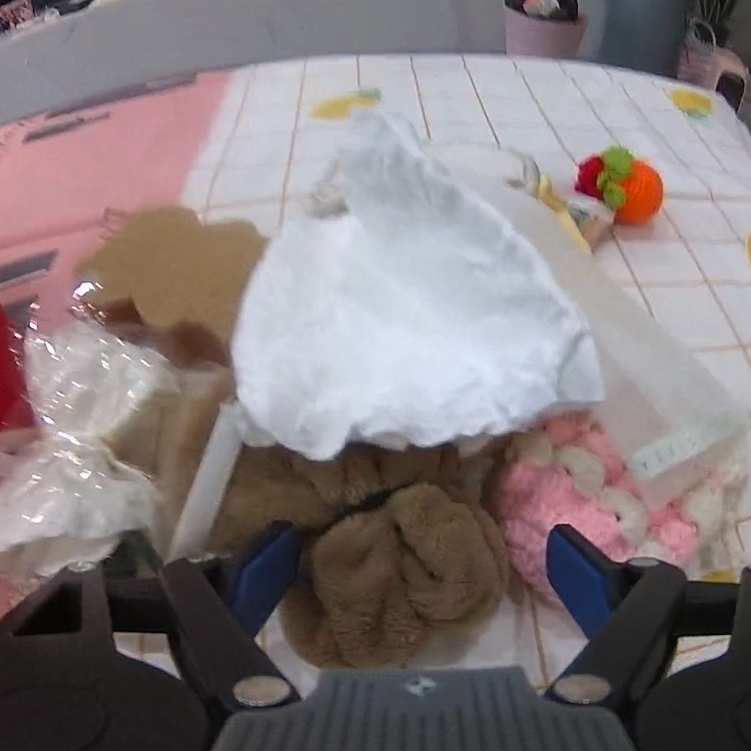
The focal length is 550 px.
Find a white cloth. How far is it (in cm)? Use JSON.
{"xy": [405, 318], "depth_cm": 17.0}
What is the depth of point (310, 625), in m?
0.156
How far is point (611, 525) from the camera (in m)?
0.171
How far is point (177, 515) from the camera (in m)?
0.163
